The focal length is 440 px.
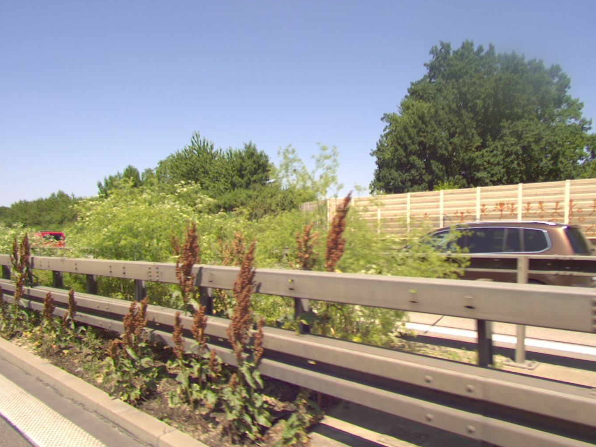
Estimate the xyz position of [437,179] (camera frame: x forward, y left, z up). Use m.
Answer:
(35.89, -11.54, 3.49)

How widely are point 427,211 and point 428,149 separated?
1382cm

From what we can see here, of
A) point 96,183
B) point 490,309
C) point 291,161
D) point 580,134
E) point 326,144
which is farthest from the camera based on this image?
point 96,183

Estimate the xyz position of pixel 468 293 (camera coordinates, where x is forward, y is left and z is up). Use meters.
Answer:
(2.28, -0.90, -0.36)

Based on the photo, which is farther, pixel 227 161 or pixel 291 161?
pixel 227 161

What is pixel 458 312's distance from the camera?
2293 millimetres

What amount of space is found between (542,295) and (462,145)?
3775 centimetres

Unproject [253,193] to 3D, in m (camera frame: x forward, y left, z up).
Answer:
(45.36, 4.54, 2.96)

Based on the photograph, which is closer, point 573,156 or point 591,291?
point 591,291

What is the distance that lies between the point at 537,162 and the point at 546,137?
4.34 meters

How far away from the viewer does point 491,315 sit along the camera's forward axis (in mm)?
2195

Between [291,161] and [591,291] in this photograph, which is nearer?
[591,291]

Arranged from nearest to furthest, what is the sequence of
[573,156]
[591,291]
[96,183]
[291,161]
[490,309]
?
[591,291] < [490,309] < [291,161] < [573,156] < [96,183]

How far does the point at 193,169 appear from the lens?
5434 cm

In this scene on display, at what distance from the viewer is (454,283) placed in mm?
2348

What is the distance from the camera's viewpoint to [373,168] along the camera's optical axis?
49727mm

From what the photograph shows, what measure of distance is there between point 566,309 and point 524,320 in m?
0.19

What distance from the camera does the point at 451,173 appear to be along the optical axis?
3724 cm

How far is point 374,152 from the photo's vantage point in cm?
4748

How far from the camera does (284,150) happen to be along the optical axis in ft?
13.4

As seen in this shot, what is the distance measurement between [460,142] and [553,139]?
8841 mm

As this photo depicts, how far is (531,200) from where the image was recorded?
2044cm

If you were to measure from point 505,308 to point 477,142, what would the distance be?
1598 inches
